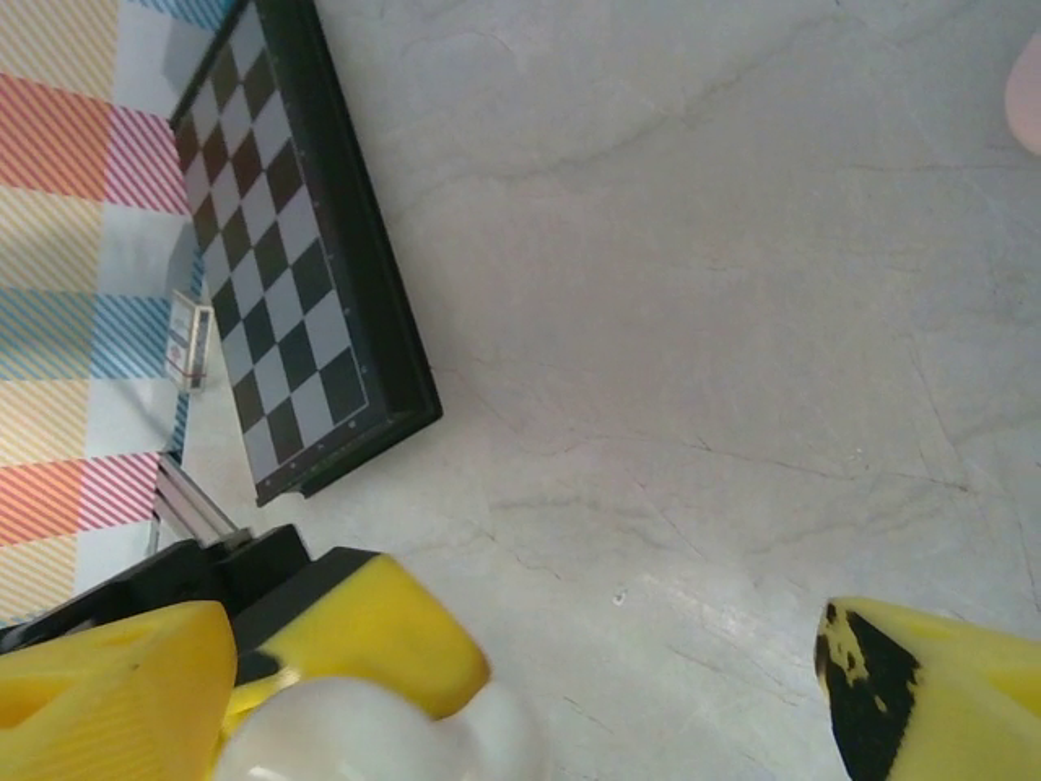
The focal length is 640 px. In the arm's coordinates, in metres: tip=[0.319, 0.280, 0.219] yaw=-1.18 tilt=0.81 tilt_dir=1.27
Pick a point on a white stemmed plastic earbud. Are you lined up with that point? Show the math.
White stemmed plastic earbud: pixel (327, 728)
Going straight down, the gripper lands at: (851, 487)
Offset right in the picture ≈ -0.021 m
Offset up in the picture ≈ -0.013 m
Picture right, in the arm's axes = (cos(yaw), sin(yaw)) = (cos(-1.18), sin(-1.18)) = (0.381, -0.925)
Picture up, in the arm's axes = (-sin(yaw), cos(yaw)) = (0.925, 0.381)
Move = offset right × picture right + offset up × picture up = -0.021 × (0.381, -0.925) + (-0.013) × (0.925, 0.381) = (-0.020, 0.014) m
New position = tip + move = (0.319, 0.280) + (-0.020, 0.014) = (0.299, 0.294) m
Length of the move = √((-0.020)² + 0.014²) = 0.024 m
Lined up (within 0.02 m)? 0.024 ≥ 0.02, so no
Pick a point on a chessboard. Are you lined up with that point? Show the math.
Chessboard: pixel (331, 381)
Going straight down, the gripper lands at: (851, 487)
Offset right in the picture ≈ -0.294 m
Offset up in the picture ≈ 0.052 m
Picture right, in the arm's axes = (cos(yaw), sin(yaw)) = (cos(-1.18), sin(-1.18)) = (0.381, -0.925)
Picture up, in the arm's axes = (-sin(yaw), cos(yaw)) = (0.925, 0.381)
Move = offset right × picture right + offset up × picture up = -0.294 × (0.381, -0.925) + 0.052 × (0.925, 0.381) = (-0.064, 0.292) m
New position = tip + move = (0.319, 0.280) + (-0.064, 0.292) = (0.255, 0.572) m
Length of the move = √((-0.064)² + 0.292²) = 0.299 m
Lined up (within 0.02 m)? 0.299 ≥ 0.02, so no
